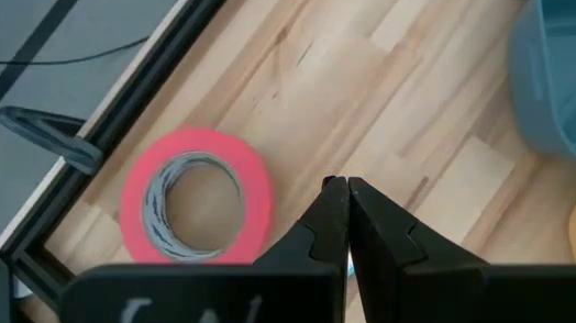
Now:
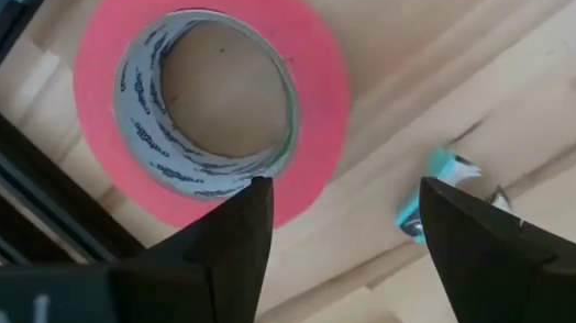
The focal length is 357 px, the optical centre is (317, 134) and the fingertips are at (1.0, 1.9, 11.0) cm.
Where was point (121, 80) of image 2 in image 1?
[146, 200]
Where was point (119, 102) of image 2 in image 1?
[144, 212]
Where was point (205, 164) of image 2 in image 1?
[195, 253]
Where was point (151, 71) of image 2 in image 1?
[161, 199]
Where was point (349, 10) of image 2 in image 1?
[270, 144]
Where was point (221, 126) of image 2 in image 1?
[204, 230]
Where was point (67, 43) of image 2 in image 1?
[107, 198]
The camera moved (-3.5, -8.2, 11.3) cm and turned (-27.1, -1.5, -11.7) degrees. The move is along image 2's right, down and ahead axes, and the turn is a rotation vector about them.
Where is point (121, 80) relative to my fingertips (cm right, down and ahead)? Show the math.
Same point in image 1: (146, 200)
Lens distortion: small
With the camera's turn undone = (146, 200) rotated by (27.1, 1.5, 11.7) degrees = (157, -9)
Parallax in y = -9 − 80 = -89 px
Pixels from centre = -9 − 134 = -143 px
Depth = (focal length × move down − pixels from centre × move ahead) / parallax = (357 × (-8.2) − (-143) × 11.3) / (-89) = (-2927.4 − (-1615.9)) / (-89) = -1311.5 / (-89) = 14.7 cm
Right of the camera = (x − centre x) × depth / focal length = (121 − 317) × 14.7 / 357 = -8.1 cm
Down from the camera = (y − centre y) × depth / focal length = (80 − 134) × 14.7 / 357 = -2.2 cm
Offset = (right, down, depth) − fingertips = (-8.1, -2.2, 14.7) − (1.0, 1.9, 11.0) = (-9.1, -4.1, 3.7) cm
Between the fingers? no
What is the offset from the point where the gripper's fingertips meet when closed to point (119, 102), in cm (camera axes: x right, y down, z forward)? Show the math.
Same point in image 1: (144, 212)
Lens distortion: small
With the camera's turn undone = (144, 212) rotated by (27.1, 1.5, 11.7) degrees = (155, 4)
Parallax in y = 4 − 102 = -98 px
Pixels from centre = 4 − 134 = -130 px
Depth = (focal length × move down − pixels from centre × move ahead) / parallax = (357 × (-8.2) − (-130) × 11.3) / (-98) = (-2927.4 − (-1469)) / (-98) = -1458.4 / (-98) = 14.9 cm
Right of the camera = (x − centre x) × depth / focal length = (119 − 317) × 14.9 / 357 = -8.3 cm
Down from the camera = (y − centre y) × depth / focal length = (102 − 134) × 14.9 / 357 = -1.3 cm
Offset = (right, down, depth) − fingertips = (-8.3, -1.3, 14.9) − (1.0, 1.9, 11.0) = (-9.3, -3.2, 3.9) cm
Between the fingers? no
